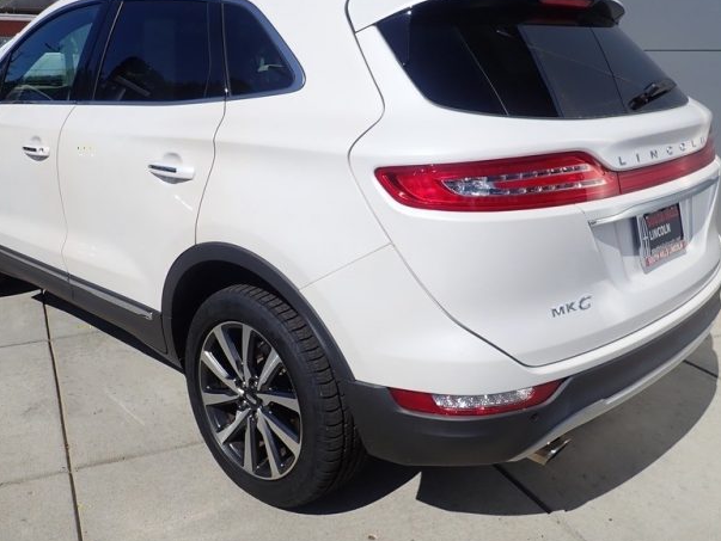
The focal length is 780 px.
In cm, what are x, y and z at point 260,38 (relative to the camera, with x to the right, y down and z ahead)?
(-35, -82, 271)

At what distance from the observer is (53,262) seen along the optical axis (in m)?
3.67

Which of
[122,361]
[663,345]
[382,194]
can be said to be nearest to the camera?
[382,194]

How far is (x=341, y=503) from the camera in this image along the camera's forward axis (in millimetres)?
2906

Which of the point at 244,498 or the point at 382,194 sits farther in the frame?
the point at 244,498

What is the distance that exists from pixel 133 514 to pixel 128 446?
475 mm

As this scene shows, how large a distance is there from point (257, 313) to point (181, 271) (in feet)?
1.55

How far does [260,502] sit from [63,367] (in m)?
1.59

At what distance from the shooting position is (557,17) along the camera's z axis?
269 cm

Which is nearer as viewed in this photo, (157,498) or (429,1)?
(429,1)

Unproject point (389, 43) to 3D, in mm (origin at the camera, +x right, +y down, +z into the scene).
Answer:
(86, -687, 2355)

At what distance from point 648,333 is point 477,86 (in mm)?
975

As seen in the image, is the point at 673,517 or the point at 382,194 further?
the point at 673,517

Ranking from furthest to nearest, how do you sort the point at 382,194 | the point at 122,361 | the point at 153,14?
the point at 122,361 → the point at 153,14 → the point at 382,194

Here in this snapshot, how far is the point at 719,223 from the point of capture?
18.5 feet

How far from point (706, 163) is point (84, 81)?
2.63m

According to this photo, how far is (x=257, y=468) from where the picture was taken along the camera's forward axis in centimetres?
283

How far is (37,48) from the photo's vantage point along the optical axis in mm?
3941

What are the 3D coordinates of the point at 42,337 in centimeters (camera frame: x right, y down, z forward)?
(-180, 38, 431)

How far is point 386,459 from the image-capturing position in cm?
243

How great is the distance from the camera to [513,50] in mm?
2447

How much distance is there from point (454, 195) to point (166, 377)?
2.20 m

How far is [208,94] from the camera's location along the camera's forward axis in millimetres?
2840
